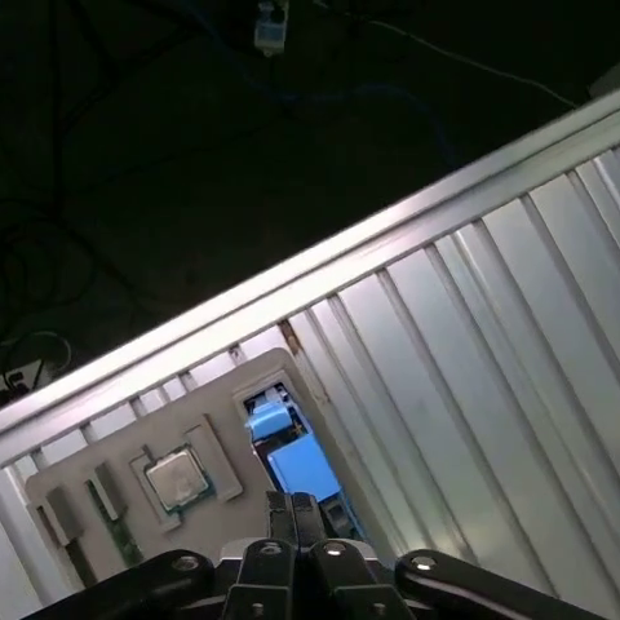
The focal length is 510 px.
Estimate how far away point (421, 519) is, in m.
0.36
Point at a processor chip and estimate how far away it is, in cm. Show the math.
Pixel: (178, 481)
Opposite edges: (156, 491), (200, 467)
Size in pixels = sqrt((200 - 156)**2 + (491 - 467)**2) = 50 px
True size ~ 3.4 cm
Distance = focal length * true size / size in pixels = 510 * 3.4 / 50 = 34.7 cm
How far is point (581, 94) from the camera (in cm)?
123.8
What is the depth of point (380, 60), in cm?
123.0
